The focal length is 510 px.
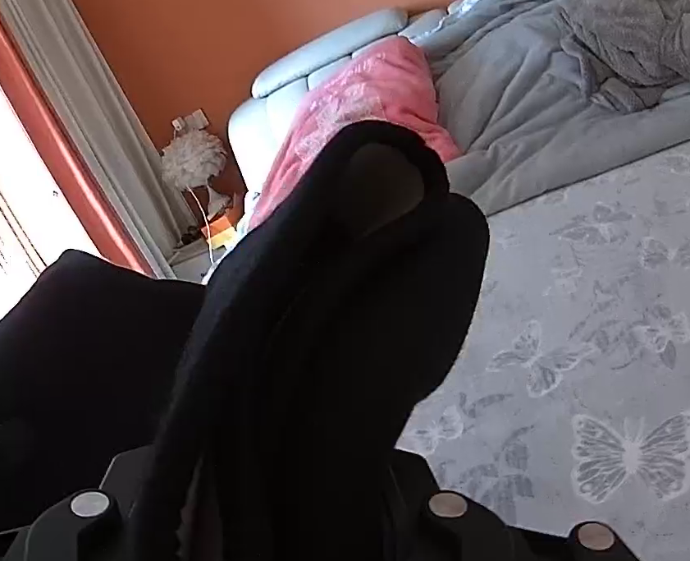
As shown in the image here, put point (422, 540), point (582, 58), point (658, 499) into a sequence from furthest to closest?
1. point (582, 58)
2. point (658, 499)
3. point (422, 540)

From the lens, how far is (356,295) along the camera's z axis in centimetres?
8.6

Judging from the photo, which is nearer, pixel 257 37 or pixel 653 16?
pixel 653 16

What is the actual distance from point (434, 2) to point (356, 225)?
73.04 inches

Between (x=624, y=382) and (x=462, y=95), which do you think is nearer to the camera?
(x=624, y=382)

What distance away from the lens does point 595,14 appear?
3.123 feet

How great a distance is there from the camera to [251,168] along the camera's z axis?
5.774 feet

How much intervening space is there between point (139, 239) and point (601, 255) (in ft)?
5.458

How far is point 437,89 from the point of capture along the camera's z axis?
1268 millimetres

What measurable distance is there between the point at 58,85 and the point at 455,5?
1.540 metres

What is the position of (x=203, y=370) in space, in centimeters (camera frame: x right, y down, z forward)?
(-2.2, 1.4, 7.5)

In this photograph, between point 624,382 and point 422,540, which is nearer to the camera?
point 422,540

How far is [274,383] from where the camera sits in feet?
0.269

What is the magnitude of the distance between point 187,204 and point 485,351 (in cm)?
196.4

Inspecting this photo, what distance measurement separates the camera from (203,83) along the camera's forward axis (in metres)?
1.992

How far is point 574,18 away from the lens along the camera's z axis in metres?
1.022

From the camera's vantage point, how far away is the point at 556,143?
990mm

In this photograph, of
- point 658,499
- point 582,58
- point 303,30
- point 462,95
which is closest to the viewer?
point 658,499

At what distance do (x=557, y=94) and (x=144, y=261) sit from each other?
1.520 meters

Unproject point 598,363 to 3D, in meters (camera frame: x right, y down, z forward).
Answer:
(0.283, 0.090, 0.506)

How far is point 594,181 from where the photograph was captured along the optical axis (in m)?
0.872

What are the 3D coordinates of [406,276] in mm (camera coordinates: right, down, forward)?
(11, -1, 89)

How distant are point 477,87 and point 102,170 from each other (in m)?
1.411
